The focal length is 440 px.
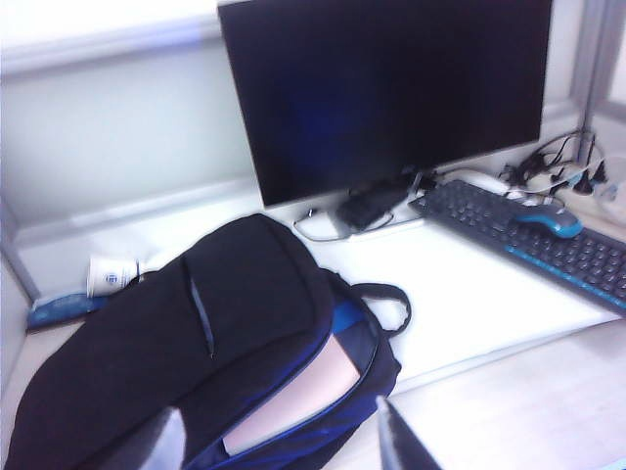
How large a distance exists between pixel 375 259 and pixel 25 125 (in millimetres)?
607

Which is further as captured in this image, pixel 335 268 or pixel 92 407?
pixel 335 268

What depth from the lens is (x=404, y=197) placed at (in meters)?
0.882

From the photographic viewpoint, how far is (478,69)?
74.5cm

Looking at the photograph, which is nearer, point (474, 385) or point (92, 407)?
point (92, 407)

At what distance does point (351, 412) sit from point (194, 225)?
1.720 feet

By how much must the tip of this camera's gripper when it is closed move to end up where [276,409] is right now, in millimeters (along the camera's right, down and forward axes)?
(-39, 150, 386)

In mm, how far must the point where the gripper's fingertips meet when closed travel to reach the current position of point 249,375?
353

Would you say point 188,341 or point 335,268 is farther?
point 335,268

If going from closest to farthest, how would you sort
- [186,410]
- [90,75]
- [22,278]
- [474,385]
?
1. [186,410]
2. [474,385]
3. [90,75]
4. [22,278]

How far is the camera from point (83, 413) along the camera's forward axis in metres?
0.467

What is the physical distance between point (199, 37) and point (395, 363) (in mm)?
575

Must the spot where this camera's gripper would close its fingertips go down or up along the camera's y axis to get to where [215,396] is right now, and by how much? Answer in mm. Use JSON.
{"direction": "down", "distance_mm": 114}

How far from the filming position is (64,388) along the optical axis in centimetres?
50.5

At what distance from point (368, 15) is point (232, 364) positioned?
0.531m

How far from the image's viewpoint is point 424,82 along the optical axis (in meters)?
0.737

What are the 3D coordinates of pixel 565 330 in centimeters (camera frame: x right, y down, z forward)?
(32.2, 12.4, 58.9)

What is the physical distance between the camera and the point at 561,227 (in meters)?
0.673

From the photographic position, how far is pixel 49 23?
0.662m

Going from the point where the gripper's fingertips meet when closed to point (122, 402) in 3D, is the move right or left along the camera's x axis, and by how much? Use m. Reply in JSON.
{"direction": "left", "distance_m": 0.192}

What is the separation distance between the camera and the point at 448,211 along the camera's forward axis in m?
0.796

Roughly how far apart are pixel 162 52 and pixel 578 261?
0.712 m

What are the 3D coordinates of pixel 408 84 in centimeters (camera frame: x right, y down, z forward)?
(14.3, -24.9, 73.1)

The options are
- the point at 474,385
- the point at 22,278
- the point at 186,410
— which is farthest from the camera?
the point at 22,278

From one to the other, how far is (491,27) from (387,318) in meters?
0.492

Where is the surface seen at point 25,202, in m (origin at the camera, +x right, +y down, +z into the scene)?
(-0.514, -0.059, 0.776)

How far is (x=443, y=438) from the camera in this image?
20.94 inches
